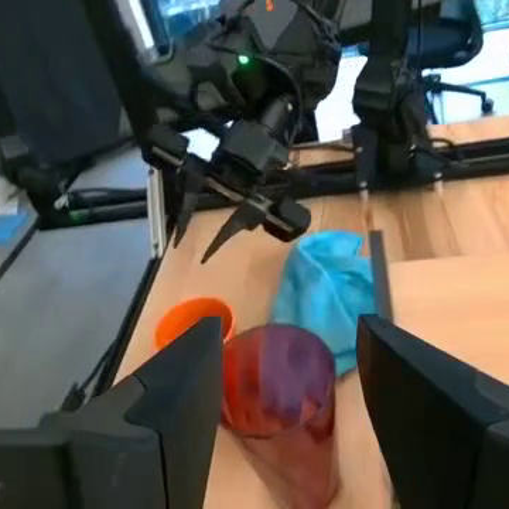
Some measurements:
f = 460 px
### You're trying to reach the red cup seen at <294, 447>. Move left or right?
Right.

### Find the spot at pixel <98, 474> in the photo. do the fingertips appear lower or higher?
Higher.

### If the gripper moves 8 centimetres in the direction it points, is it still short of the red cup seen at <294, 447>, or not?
Yes.

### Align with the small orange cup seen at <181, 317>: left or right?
Left.

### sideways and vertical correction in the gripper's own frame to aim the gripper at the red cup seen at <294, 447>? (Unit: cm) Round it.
Right by 2 centimetres and down by 15 centimetres.

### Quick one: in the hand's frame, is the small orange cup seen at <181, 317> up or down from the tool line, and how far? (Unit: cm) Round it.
Down by 16 centimetres.

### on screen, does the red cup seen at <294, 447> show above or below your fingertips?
Below.

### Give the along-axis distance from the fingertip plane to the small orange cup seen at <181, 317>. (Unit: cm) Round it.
~31 centimetres.

